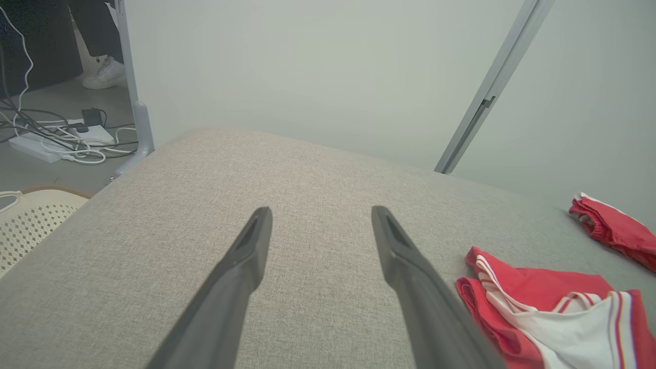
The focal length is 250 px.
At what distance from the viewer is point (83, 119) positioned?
103.4 centimetres

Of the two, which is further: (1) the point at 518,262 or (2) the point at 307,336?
(1) the point at 518,262

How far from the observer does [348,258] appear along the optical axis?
273 millimetres

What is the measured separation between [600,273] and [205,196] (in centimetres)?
57.0

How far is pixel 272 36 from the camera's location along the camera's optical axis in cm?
64.8

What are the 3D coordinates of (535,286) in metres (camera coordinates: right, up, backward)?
(0.229, -0.100, -0.268)

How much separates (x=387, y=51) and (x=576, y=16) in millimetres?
468

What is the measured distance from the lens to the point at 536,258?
34.2cm

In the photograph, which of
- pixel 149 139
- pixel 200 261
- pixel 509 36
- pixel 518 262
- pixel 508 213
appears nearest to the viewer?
pixel 200 261

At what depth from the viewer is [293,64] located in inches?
27.00

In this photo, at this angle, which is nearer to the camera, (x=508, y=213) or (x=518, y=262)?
(x=518, y=262)

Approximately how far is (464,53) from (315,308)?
726 mm

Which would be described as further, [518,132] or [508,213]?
[518,132]

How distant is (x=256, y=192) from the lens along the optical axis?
333 millimetres

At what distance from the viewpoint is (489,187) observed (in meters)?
0.516

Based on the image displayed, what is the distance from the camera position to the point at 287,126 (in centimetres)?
79.1

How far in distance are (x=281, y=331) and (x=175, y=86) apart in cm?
81.5

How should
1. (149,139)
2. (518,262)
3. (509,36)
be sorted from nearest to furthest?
(518,262) → (509,36) → (149,139)

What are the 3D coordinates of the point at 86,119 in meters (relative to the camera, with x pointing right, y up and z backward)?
(-1.015, 0.323, -1.016)

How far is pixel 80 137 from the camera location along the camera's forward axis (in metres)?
0.954

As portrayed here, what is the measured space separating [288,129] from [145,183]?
527 mm

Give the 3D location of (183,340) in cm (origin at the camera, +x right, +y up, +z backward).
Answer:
(-3.2, -3.2, -5.5)

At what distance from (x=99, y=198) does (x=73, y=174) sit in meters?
0.823
